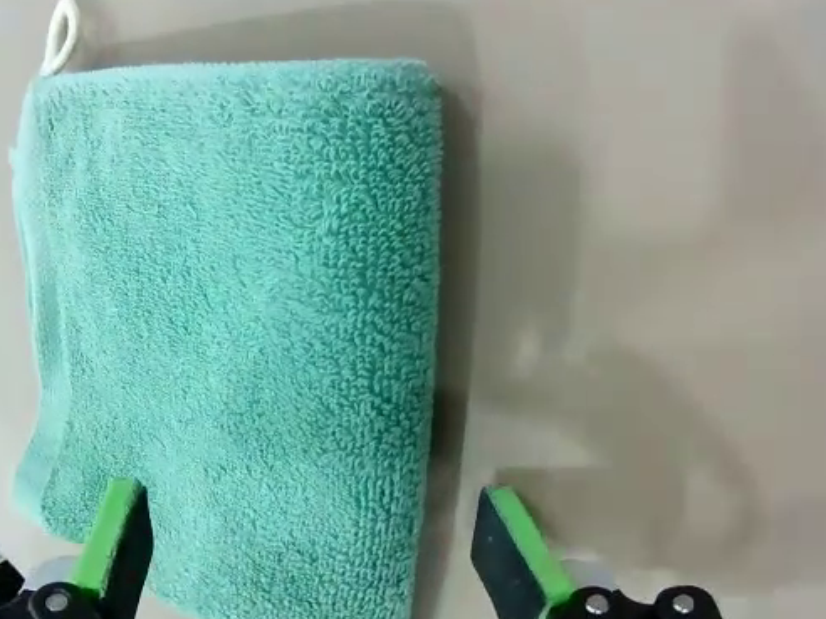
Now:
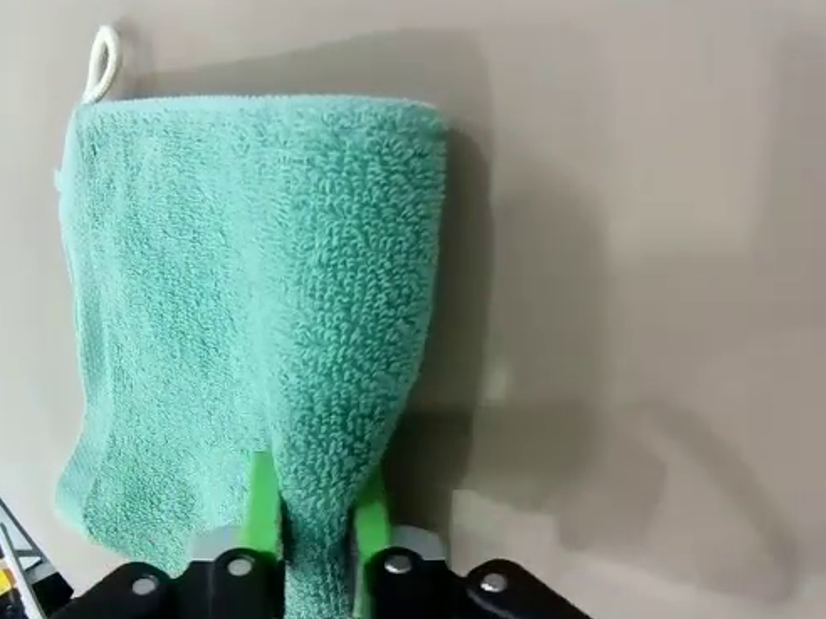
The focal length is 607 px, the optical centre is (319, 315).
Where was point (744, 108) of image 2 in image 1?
[625, 74]
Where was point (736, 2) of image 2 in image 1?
out of view
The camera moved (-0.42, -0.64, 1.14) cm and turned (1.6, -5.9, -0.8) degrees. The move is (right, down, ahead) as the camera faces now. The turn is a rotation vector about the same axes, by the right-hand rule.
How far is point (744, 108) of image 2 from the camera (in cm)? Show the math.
Match in image 1: (625, 74)
Lens distortion: too large to triangulate
Depth by eye ≈ 7.8 cm
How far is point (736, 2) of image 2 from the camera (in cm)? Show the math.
Match in image 1: out of view, so can't triangulate
Depth by eye ≈ 7.2 cm
